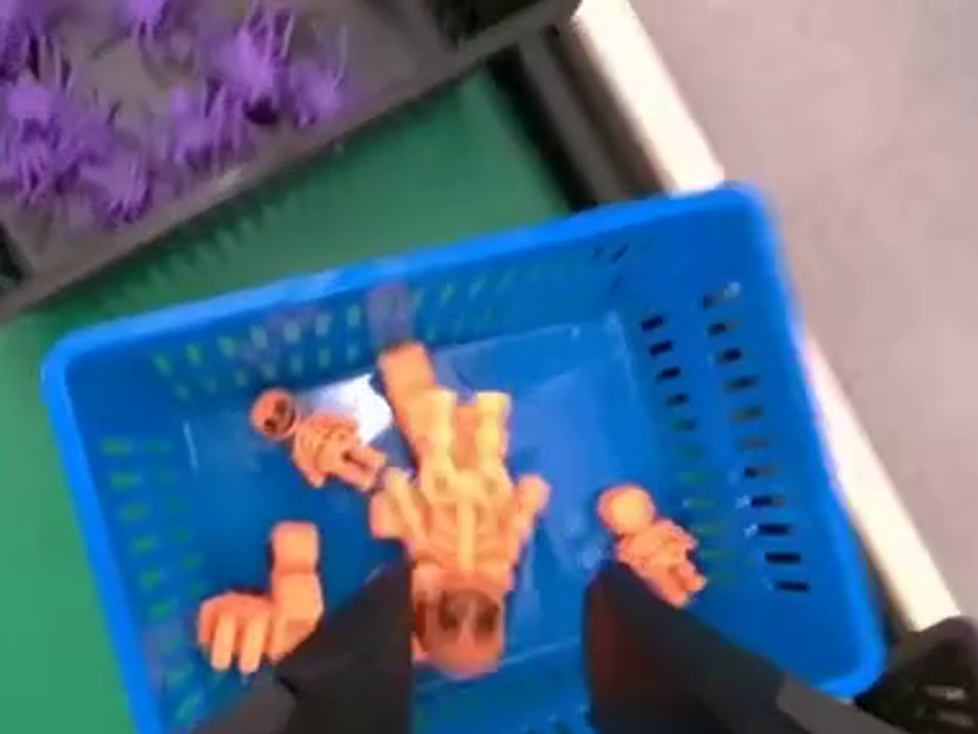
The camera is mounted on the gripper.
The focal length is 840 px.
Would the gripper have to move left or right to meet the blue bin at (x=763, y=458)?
Right.
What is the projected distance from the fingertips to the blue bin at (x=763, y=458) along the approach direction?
9 centimeters.
